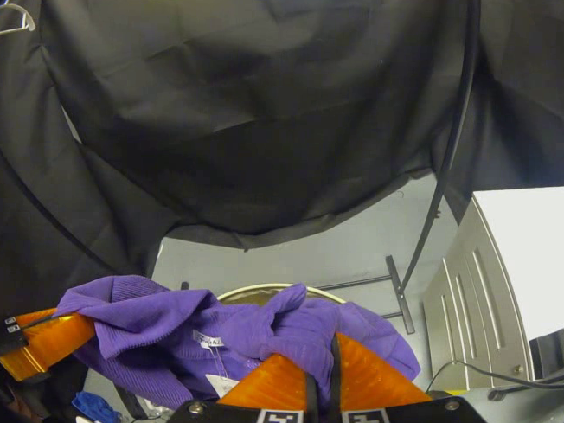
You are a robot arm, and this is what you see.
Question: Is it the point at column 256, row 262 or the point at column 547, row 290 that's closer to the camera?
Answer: Should be the point at column 547, row 290.

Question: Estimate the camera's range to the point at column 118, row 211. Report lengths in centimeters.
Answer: It's about 108.1 cm away.

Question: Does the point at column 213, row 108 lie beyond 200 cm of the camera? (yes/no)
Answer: no

